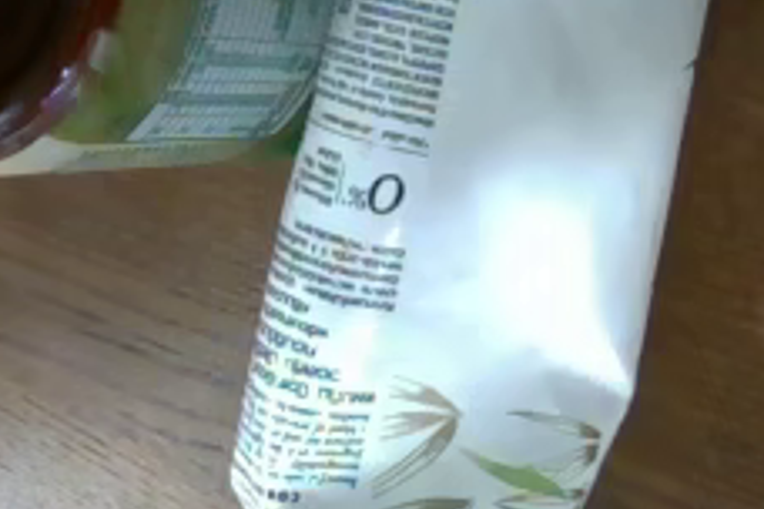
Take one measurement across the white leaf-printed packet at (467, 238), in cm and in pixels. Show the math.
Actual size ≈ 5.9 cm
Edges: (285, 202), (653, 275)
Apparent size = √((653 − 285)² + (275 − 202)²) = 375 px
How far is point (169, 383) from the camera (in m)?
0.24
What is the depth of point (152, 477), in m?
0.25
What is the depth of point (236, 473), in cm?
17.8
